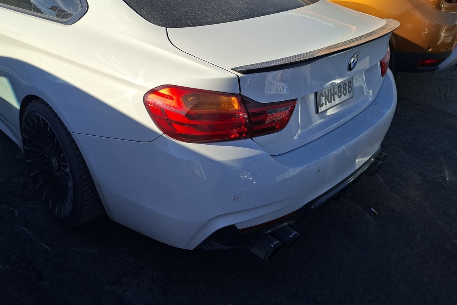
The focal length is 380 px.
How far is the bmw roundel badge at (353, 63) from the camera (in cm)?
149.8
